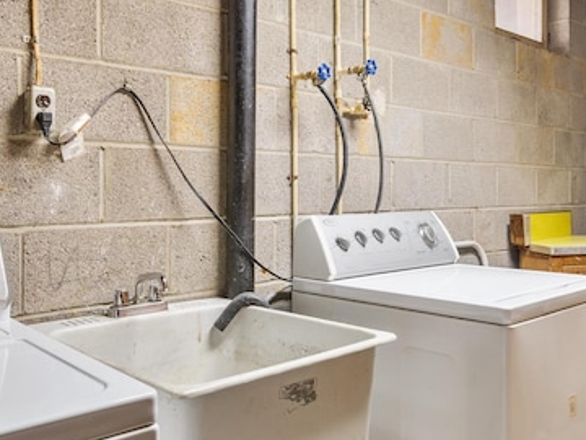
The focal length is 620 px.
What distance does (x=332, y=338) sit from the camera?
1.35 m

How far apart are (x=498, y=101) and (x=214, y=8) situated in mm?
1579

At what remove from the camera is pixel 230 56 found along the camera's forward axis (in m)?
1.68

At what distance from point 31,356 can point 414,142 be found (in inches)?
68.6

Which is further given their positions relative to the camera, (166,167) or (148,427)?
(166,167)

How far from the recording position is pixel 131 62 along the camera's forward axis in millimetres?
1503

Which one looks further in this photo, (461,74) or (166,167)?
(461,74)

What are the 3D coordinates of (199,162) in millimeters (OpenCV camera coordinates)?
(-255, -157, 1664)

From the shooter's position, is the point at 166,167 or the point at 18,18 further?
the point at 166,167

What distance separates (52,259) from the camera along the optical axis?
4.53ft

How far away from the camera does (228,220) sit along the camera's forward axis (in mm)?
1691

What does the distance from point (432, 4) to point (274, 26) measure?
86cm

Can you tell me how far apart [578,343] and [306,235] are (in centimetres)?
73

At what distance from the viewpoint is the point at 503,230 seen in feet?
9.21

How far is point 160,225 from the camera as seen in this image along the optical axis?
62.4 inches

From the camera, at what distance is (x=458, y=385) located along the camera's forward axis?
141cm

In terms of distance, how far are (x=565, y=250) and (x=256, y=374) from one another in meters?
2.07

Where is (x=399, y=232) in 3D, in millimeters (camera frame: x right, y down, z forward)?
(335, 37, 2007)

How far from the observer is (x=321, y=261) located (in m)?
1.74

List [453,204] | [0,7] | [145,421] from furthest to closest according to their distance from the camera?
1. [453,204]
2. [0,7]
3. [145,421]

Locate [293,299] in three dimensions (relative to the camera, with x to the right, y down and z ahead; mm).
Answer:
(-1, 224, 1796)

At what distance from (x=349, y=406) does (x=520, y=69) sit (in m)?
2.22

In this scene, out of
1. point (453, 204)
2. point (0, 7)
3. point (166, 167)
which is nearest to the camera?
point (0, 7)
